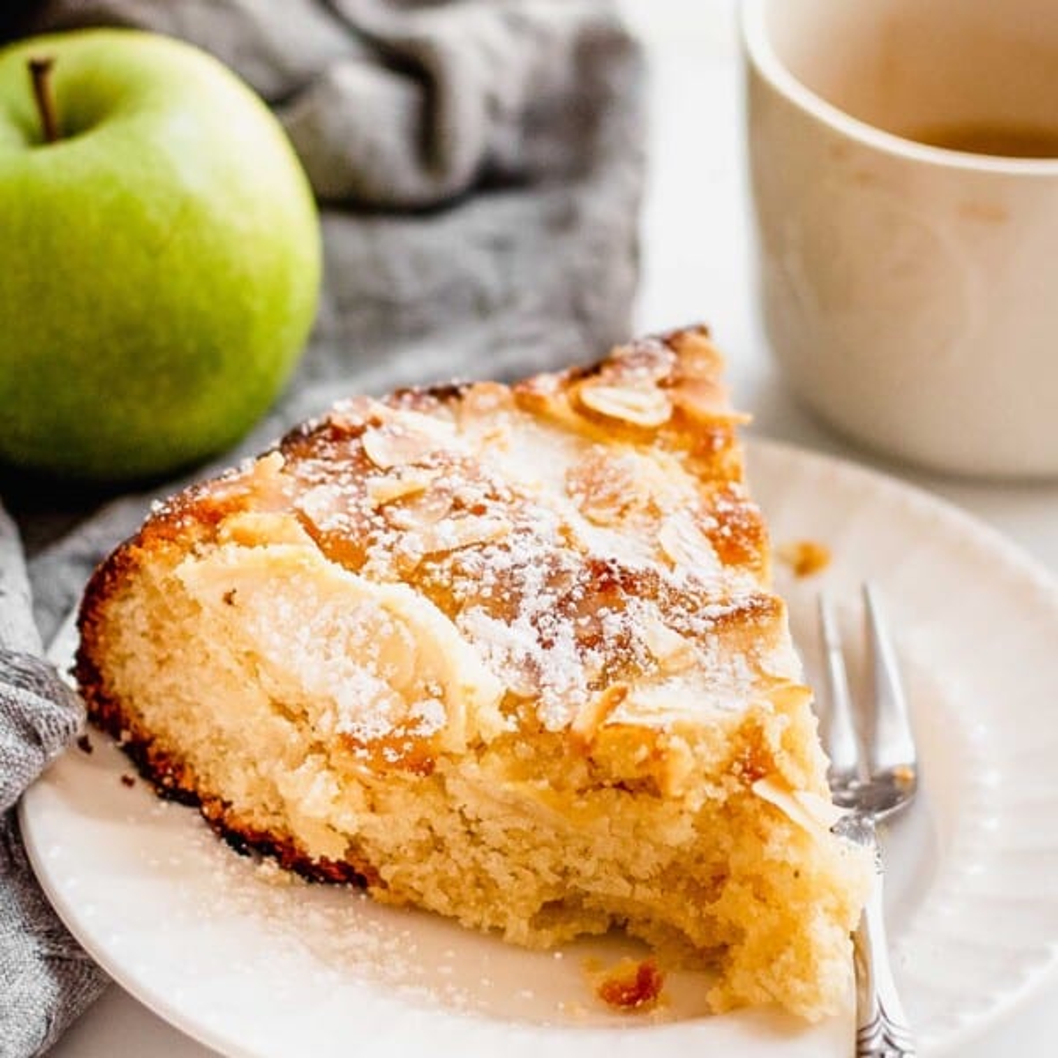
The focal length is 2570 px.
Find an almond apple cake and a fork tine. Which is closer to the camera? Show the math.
Almond apple cake: pixel (499, 667), depth ≈ 37.2 cm
Fork tine: pixel (838, 706), depth ≈ 41.1 cm
Compare the depths: 37.2 < 41.1
Closer: almond apple cake
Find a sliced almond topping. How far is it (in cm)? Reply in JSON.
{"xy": [406, 439], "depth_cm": 40.9}
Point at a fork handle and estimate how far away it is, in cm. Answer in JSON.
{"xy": [877, 988], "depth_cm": 35.2}
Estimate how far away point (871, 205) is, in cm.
44.2
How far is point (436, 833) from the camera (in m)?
0.376
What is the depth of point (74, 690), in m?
0.398
